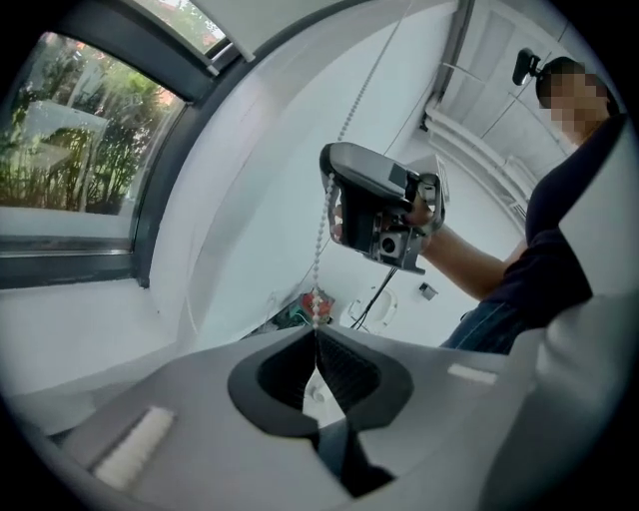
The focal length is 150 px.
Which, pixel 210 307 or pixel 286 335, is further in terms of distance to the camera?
pixel 210 307

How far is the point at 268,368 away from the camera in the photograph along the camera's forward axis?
0.061 meters

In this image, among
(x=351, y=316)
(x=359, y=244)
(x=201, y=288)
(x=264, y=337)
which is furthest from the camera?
(x=351, y=316)

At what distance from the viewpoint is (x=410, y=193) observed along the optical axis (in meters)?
0.146

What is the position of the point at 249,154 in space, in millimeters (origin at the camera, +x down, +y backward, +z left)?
(-157, -204, 105)

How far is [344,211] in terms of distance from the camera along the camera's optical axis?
0.159 metres

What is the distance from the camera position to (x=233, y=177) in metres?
0.213

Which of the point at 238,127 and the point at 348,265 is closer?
the point at 238,127

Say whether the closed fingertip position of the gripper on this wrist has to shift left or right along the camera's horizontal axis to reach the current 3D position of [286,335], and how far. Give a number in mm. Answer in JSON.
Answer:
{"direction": "left", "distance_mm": 26}

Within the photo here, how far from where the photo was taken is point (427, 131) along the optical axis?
1306mm

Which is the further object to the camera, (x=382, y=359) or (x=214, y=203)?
(x=214, y=203)

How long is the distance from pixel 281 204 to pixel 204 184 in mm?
177

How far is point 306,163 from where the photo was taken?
0.326 metres

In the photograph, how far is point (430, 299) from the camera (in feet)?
4.618

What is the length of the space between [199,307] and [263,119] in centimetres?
45.6

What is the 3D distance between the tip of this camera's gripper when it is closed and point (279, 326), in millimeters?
1298

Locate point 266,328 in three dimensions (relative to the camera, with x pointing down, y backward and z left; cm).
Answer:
(65.7, -118.1, 42.0)

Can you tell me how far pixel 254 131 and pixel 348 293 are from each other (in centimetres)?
148.3

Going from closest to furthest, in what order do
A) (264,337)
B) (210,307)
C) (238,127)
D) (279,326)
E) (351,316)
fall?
(264,337) → (238,127) → (210,307) → (279,326) → (351,316)

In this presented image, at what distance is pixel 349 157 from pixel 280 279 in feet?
2.456

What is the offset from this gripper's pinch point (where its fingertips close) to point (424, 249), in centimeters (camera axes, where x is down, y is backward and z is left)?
(-5.8, -7.6, -14.7)

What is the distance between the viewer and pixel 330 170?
0.371 feet

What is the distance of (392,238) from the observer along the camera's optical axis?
0.161 metres

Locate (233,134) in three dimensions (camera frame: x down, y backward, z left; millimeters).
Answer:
(-222, -218, 153)

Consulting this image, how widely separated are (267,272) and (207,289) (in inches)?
10.37

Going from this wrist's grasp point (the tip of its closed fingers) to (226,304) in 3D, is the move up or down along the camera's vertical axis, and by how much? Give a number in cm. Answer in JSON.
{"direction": "down", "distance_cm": 12.5}

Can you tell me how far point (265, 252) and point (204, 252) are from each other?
0.211 m
